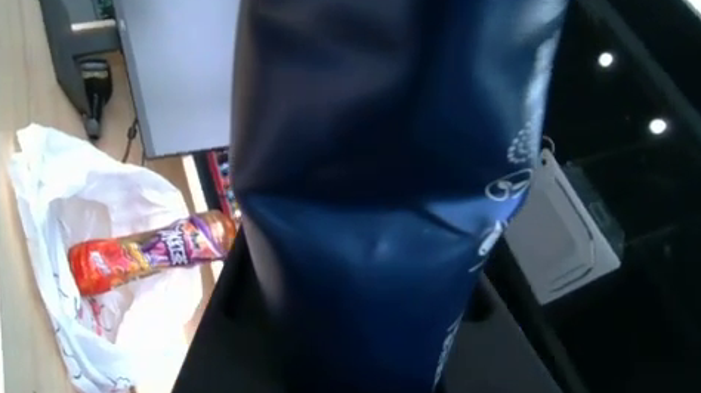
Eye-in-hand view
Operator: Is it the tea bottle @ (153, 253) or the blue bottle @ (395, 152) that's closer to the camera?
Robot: The blue bottle is closest.
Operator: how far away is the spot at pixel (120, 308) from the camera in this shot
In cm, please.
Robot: Estimated at 58.9 cm.
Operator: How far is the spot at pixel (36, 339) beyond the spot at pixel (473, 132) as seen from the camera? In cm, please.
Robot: Close to 28.4 cm.
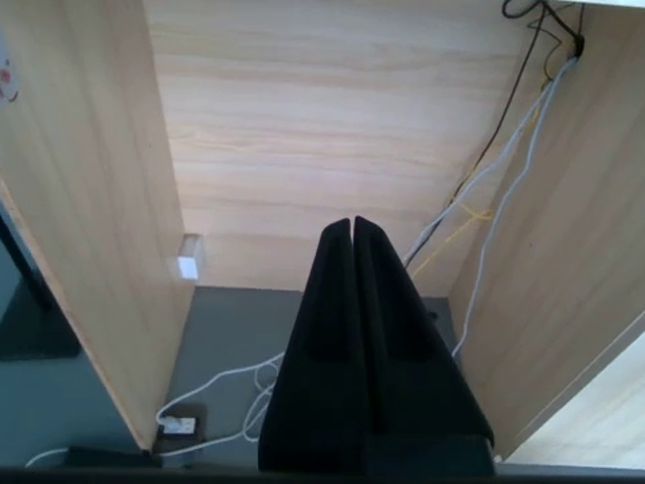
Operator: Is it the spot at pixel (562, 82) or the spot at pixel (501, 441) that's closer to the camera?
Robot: The spot at pixel (562, 82) is closest.
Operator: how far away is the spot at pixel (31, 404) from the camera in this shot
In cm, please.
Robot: Estimated at 96.9 cm.
